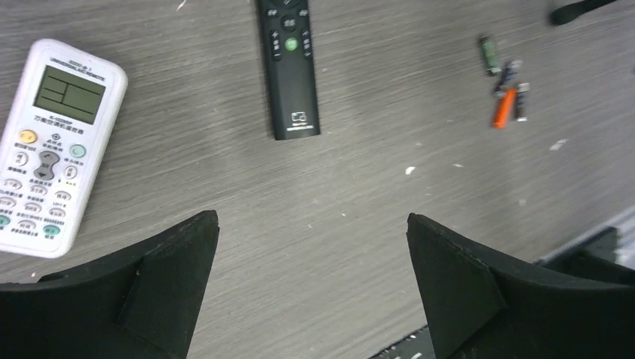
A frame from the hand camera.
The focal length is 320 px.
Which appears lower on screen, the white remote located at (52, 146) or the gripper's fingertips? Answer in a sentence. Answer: The gripper's fingertips are lower in the camera image.
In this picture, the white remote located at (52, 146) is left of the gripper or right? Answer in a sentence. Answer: For alignment with the white remote located at (52, 146), the direction of travel is left.
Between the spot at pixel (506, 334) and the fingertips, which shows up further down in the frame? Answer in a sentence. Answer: In the frame, the spot at pixel (506, 334) appears further down.
